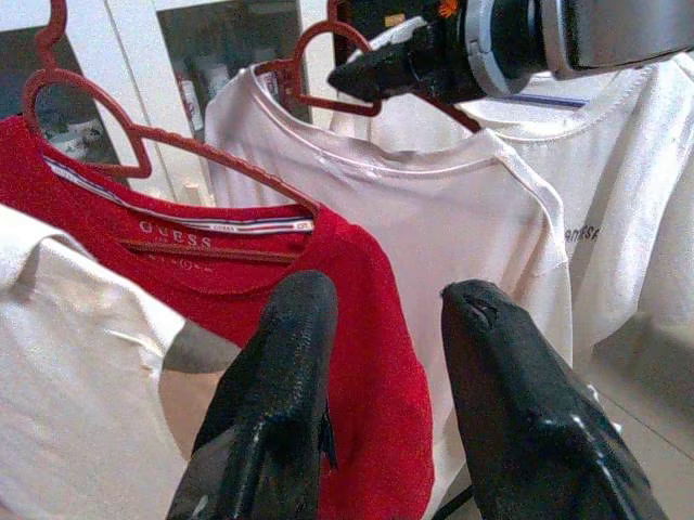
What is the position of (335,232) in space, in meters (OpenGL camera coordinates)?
(-0.009, 0.016, -0.264)

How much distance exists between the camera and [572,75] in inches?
8.69

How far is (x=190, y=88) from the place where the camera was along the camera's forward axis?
0.79m

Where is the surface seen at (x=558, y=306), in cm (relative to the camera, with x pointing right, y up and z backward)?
(16.4, -3.7, -34.4)

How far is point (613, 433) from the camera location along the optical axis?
59mm

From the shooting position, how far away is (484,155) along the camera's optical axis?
1.005 feet

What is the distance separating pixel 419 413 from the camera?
28.4 centimetres

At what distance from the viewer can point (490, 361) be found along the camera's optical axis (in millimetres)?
71

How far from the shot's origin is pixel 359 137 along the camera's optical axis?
1.632 ft

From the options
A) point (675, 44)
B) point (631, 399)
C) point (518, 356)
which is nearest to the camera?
point (518, 356)

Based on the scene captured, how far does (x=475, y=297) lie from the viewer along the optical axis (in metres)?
0.09

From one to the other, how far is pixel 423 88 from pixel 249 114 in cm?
19.2

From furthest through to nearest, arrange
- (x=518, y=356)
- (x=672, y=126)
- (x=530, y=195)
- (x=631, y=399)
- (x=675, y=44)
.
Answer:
1. (x=631, y=399)
2. (x=672, y=126)
3. (x=530, y=195)
4. (x=675, y=44)
5. (x=518, y=356)

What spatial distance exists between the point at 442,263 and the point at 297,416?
321mm

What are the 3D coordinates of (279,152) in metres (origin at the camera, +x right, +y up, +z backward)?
(-0.066, 0.099, -0.402)

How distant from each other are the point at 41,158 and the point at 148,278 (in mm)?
96

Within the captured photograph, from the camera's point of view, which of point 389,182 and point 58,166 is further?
point 389,182

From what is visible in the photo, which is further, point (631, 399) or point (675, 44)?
point (631, 399)

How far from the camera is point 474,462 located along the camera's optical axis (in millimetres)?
78

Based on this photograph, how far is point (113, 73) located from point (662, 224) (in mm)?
744

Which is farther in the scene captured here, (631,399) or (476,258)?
(631,399)

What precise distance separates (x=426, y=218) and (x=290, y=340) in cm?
30.0

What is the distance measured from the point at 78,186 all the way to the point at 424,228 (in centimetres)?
25.1
